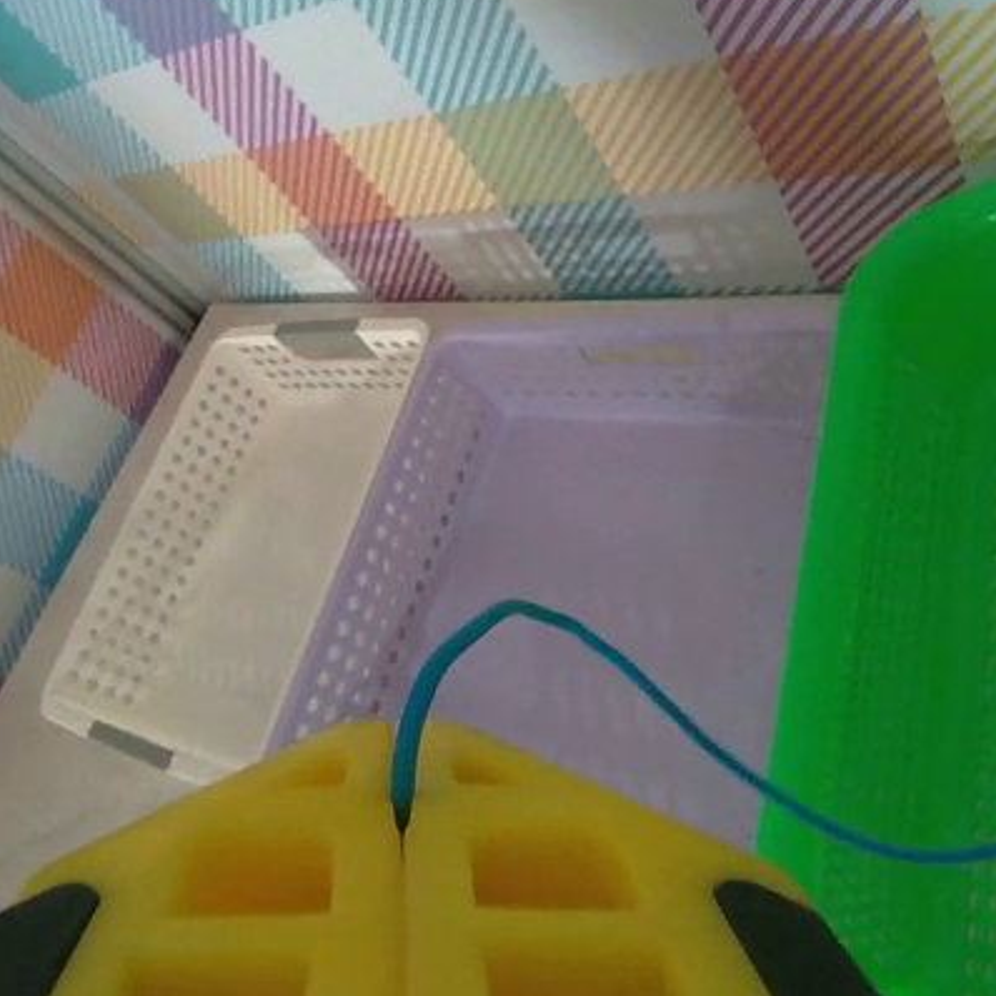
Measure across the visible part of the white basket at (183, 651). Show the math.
True size ≈ 29.3 cm
Opposite edges: (139, 753), (325, 324)
Size in pixels = √((325 − 139)² + (753 − 324)²) = 468 px
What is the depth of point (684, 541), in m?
0.52
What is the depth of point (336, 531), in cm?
67.2
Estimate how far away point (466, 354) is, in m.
0.59
